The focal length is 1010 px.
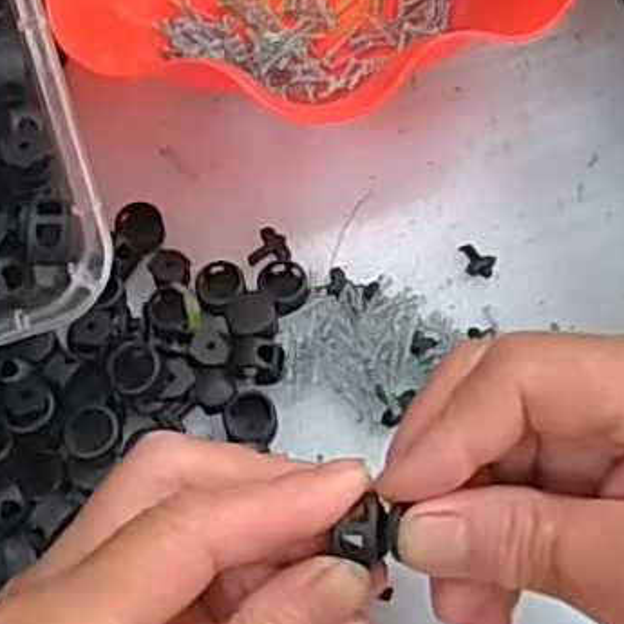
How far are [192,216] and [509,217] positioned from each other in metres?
0.112

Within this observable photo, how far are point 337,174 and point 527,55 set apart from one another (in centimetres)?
9.1

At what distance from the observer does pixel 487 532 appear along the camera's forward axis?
0.228 meters

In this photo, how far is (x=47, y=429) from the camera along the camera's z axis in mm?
314

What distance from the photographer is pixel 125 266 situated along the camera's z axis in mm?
345

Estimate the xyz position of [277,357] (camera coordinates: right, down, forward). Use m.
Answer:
(-0.011, 0.014, 0.325)

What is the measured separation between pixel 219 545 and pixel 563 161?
0.213 metres

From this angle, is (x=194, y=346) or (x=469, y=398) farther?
(x=194, y=346)

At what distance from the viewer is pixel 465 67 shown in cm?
38.8

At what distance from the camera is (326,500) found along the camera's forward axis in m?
0.227

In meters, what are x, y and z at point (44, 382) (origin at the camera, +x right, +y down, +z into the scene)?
(-0.084, 0.022, 0.316)

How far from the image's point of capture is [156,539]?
0.686 ft

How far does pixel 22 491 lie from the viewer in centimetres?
30.7

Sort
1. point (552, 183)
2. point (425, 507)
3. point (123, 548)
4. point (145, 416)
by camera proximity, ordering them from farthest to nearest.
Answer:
point (552, 183), point (145, 416), point (425, 507), point (123, 548)

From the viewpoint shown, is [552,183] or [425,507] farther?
[552,183]

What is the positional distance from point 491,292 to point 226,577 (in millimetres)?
143

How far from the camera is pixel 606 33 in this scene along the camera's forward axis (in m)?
0.390

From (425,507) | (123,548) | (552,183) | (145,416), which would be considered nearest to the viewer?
(123,548)

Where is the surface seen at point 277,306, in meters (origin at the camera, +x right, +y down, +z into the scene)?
(-0.012, -0.002, 0.340)

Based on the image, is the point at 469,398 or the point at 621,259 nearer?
the point at 469,398

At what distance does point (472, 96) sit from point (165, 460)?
8.21 inches

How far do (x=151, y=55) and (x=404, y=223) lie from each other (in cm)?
11.8

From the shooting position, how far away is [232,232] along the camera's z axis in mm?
357
